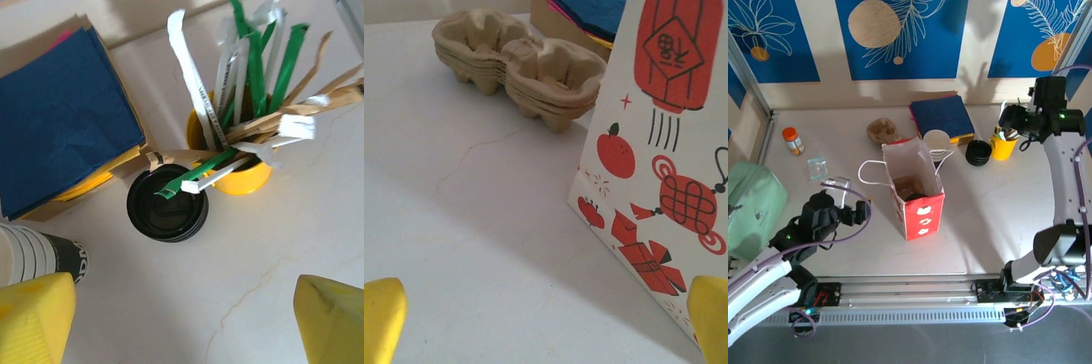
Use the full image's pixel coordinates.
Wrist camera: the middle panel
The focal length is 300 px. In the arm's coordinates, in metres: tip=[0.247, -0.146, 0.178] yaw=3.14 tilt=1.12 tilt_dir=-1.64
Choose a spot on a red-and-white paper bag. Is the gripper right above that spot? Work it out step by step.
Red-and-white paper bag: pixel (692, 152)
Where the gripper would land: (517, 361)
Gap right in the image ~ 0.079 m
Gap up in the image ~ 0.077 m
Image right, in the arm's axes = (cos(yaw), sin(yaw)) = (cos(3.14), sin(3.14)) = (-1.000, 0.002)
Image up, in the arm's axes = (-sin(yaw), cos(yaw)) = (-0.002, -1.000)
Move = gap right * image right + gap up * image up = 0.079 * (-1.000, 0.002) + 0.077 * (-0.002, -1.000) = (-0.079, -0.077) m
Target = tip + move = (0.247, -0.146) + (-0.079, -0.077) = (0.168, -0.223) m
Distance to move = sqrt((-0.079)**2 + (-0.077)**2) = 0.110 m
Lined up (within 0.02 m)? 0.110 >= 0.02, so no
